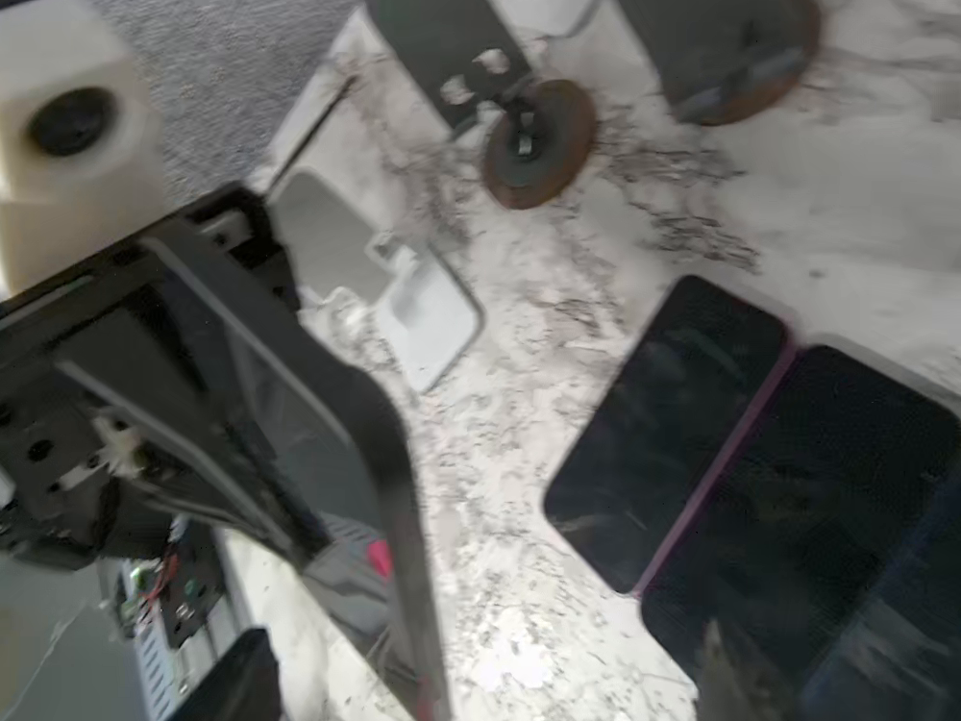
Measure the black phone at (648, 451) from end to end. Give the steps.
Real size ≈ 14.4 cm
Edge pixels: (581, 556), (746, 301)
Apparent size = sqrt((746 - 581)^2 + (556 - 301)^2) = 304 px
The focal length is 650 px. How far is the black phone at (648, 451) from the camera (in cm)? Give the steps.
Depth = focal length * real size / apparent size = 650 * 14.4 / 304 = 30.8 cm
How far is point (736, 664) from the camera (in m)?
0.082
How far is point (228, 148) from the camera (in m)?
0.776
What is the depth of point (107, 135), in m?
0.141
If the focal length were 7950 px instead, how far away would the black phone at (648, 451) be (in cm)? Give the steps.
Depth = focal length * real size / apparent size = 7950 * 14.4 / 304 = 376.6 cm
